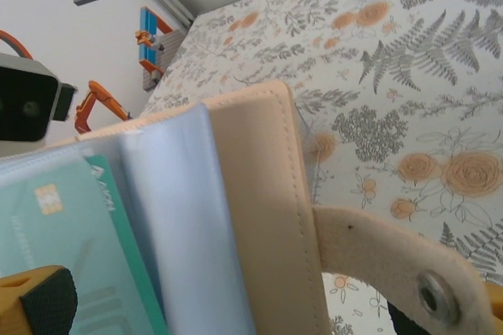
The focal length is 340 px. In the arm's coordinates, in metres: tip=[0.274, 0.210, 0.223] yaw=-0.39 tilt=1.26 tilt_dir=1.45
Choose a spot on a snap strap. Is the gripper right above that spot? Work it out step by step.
Snap strap: pixel (400, 262)
Going straight down, the gripper lands at: (309, 315)
Error right in the image ≈ 0.042 m
Error up in the image ≈ -0.003 m
Image right, in the arm's axes = (cos(yaw), sin(yaw)) = (cos(-0.39), sin(-0.39)) = (0.925, -0.380)
Image up, in the arm's axes = (-sin(yaw), cos(yaw)) = (0.380, 0.925)
Move = error right × image right + error up × image up = 0.042 × (0.925, -0.380) + (-0.003) × (0.380, 0.925) = (0.038, -0.019) m
Target = tip + move = (0.274, 0.210) + (0.038, -0.019) = (0.312, 0.191) m
Distance to move = √(0.038² + (-0.019)²) = 0.042 m
Lined up (within 0.02 m)? 0.042 ≥ 0.02, so no
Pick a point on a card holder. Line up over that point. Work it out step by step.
Card holder: pixel (263, 211)
Going straight down, the gripper lands at: (309, 315)
Error right in the image ≈ 0.002 m
Error up in the image ≈ 0.029 m
Image right, in the arm's axes = (cos(yaw), sin(yaw)) = (cos(-0.39), sin(-0.39)) = (0.925, -0.380)
Image up, in the arm's axes = (-sin(yaw), cos(yaw)) = (0.380, 0.925)
Move = error right × image right + error up × image up = 0.002 × (0.925, -0.380) + 0.029 × (0.380, 0.925) = (0.013, 0.026) m
Target = tip + move = (0.274, 0.210) + (0.013, 0.026) = (0.287, 0.236) m
Distance to move = √(0.013² + 0.026²) = 0.029 m
Lined up to begin with (within 0.02 m)? 0.029 ≥ 0.02, so no
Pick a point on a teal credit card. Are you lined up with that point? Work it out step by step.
Teal credit card: pixel (67, 237)
Going straight down, the gripper lands at: (309, 315)
Error right in the image ≈ -0.062 m
Error up in the image ≈ 0.025 m
Image right, in the arm's axes = (cos(yaw), sin(yaw)) = (cos(-0.39), sin(-0.39)) = (0.925, -0.380)
Image up, in the arm's axes = (-sin(yaw), cos(yaw)) = (0.380, 0.925)
Move = error right × image right + error up × image up = -0.062 × (0.925, -0.380) + 0.025 × (0.380, 0.925) = (-0.048, 0.047) m
Target = tip + move = (0.274, 0.210) + (-0.048, 0.047) = (0.226, 0.257) m
Distance to move = √((-0.048)² + 0.047²) = 0.067 m
Lined up (within 0.02 m)? 0.067 ≥ 0.02, so no
